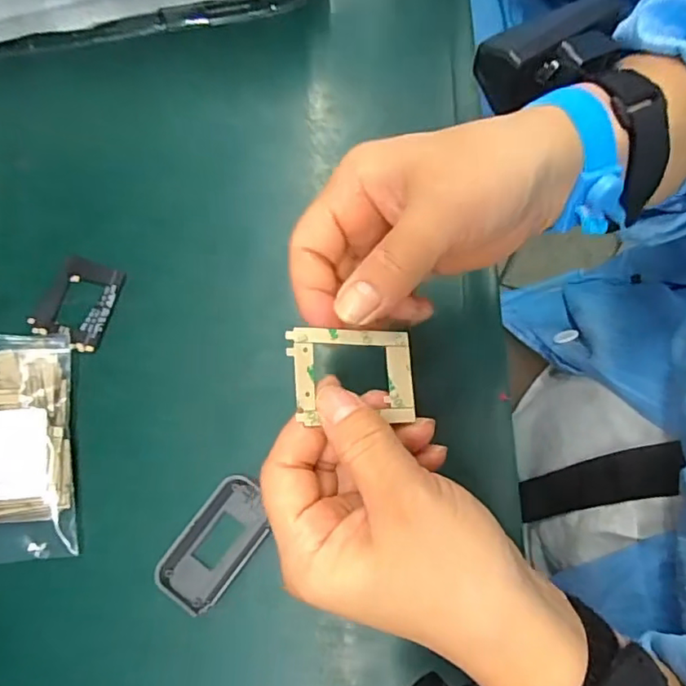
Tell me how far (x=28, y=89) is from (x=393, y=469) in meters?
0.399

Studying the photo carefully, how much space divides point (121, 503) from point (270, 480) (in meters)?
0.162

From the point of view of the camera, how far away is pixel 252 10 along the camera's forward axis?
425mm

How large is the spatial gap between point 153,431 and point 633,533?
30.2 centimetres

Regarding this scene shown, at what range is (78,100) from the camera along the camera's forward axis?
0.411 m

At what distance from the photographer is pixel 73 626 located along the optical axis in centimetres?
29.6

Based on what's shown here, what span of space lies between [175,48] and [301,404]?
1.067ft

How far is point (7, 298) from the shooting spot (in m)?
0.365

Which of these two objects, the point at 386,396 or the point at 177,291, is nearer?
the point at 386,396

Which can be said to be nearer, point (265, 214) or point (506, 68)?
point (506, 68)

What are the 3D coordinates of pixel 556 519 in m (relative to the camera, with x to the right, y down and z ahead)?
(0.154, 0.128, 0.382)

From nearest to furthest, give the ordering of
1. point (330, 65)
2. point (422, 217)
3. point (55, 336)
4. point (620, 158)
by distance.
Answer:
1. point (422, 217)
2. point (620, 158)
3. point (55, 336)
4. point (330, 65)

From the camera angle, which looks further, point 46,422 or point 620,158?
point 46,422

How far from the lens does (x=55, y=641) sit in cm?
29.5

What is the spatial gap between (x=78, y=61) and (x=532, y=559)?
19.50 inches

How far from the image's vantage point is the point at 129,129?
400mm

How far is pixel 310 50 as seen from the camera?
41.2 centimetres

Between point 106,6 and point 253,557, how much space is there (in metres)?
0.372

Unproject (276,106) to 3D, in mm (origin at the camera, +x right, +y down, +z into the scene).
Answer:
(-44, -158, 401)

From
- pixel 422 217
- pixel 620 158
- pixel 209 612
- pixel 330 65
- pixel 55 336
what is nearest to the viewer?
pixel 422 217

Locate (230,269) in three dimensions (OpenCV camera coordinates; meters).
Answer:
(-0.072, -0.045, 0.367)

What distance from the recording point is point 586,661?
183 millimetres

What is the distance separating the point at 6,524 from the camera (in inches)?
12.32
